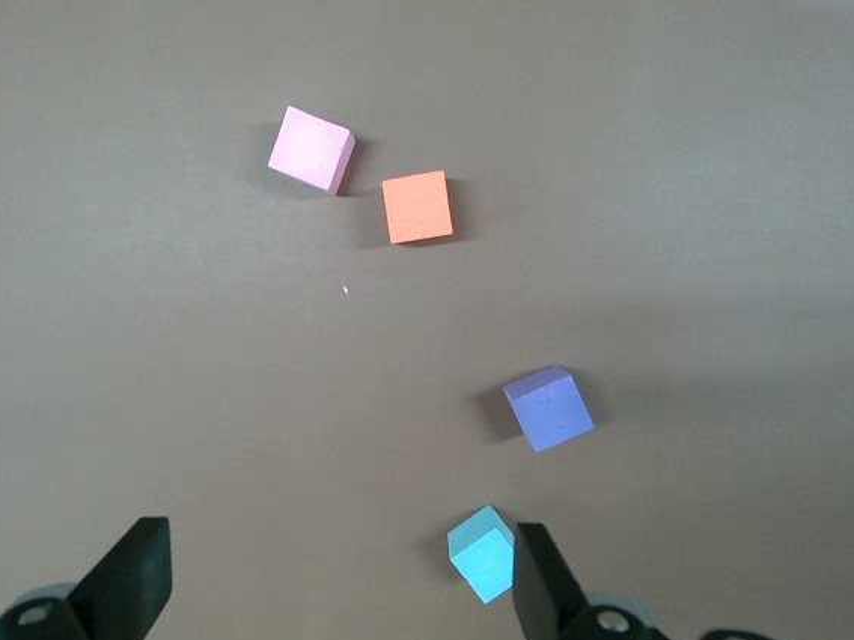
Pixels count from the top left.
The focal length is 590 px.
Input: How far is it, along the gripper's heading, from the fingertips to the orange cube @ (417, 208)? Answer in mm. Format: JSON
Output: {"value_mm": 402}
